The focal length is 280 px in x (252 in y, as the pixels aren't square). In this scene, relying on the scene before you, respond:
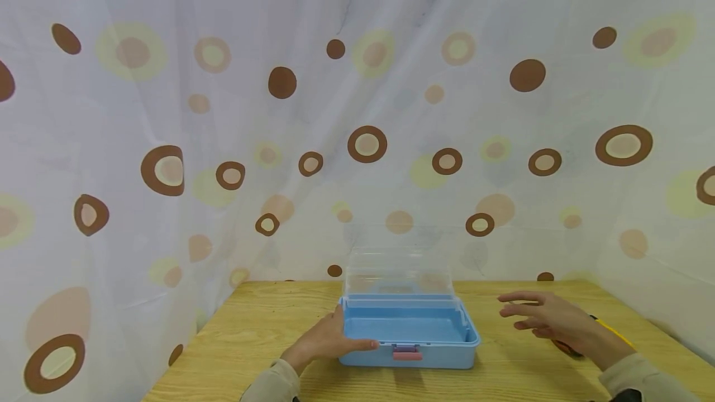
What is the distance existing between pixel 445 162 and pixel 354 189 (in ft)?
0.79

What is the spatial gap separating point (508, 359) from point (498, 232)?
0.34m

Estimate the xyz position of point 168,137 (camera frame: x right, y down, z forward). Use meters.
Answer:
(-0.343, -0.135, 0.520)

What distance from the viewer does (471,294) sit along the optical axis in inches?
28.26

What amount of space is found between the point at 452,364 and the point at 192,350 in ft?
1.73

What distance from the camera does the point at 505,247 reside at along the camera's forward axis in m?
0.75

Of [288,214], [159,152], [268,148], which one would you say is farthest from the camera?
[288,214]

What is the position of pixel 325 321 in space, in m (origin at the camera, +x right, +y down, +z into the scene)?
(-0.046, 0.243, 0.506)

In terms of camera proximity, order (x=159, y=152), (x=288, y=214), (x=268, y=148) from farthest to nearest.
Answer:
(x=288, y=214) → (x=268, y=148) → (x=159, y=152)

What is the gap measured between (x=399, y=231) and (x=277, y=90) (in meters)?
0.50

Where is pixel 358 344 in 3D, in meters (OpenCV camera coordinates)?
(0.012, 0.269, 0.470)

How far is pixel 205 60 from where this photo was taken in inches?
22.11

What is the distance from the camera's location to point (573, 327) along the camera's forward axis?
0.40m

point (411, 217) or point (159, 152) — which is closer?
point (159, 152)

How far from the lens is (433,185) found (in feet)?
2.37

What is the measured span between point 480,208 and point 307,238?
18.87 inches

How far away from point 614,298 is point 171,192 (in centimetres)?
104.9

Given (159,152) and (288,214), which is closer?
(159,152)

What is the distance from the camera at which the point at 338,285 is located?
795mm

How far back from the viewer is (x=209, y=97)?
59.1 cm

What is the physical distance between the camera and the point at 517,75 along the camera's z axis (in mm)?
626

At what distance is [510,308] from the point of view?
479 millimetres

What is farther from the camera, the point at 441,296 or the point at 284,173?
the point at 284,173
